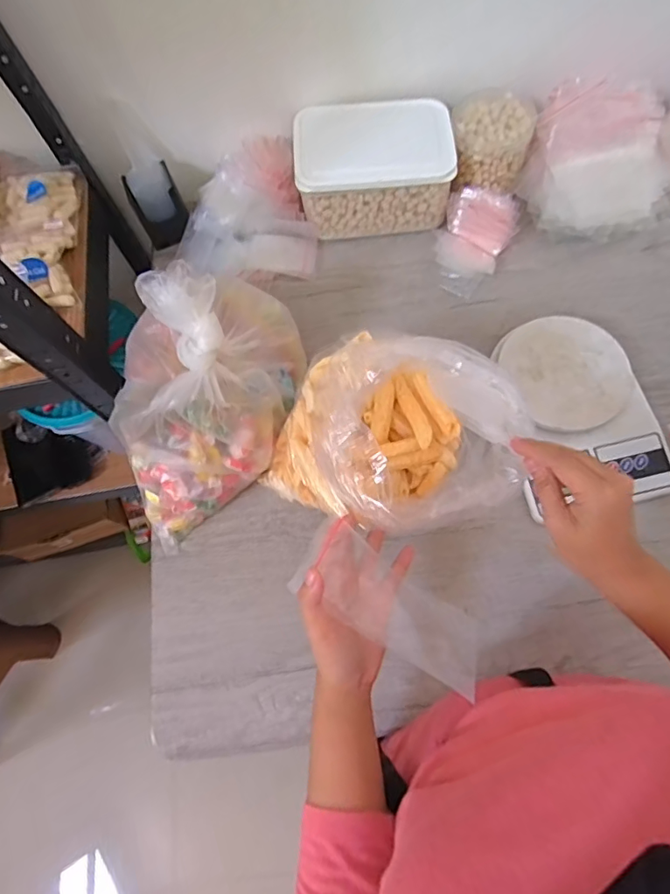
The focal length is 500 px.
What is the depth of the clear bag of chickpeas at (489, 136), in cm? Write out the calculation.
Opposite edges: (495, 91), (495, 192)
True size ≈ 12.2 cm
Size in the image = 192 - 91 = 101 px
Distance = focal length × true size / size in the image = 500 × 12.2 / 101 = 60.4 cm
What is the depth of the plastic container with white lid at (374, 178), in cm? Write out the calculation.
Opposite edges: (293, 169), (457, 169)
True size ≈ 20.2 cm
Size in the image = 457 - 293 = 164 px
Distance = focal length × true size / size in the image = 500 × 20.2 / 164 = 61.6 cm
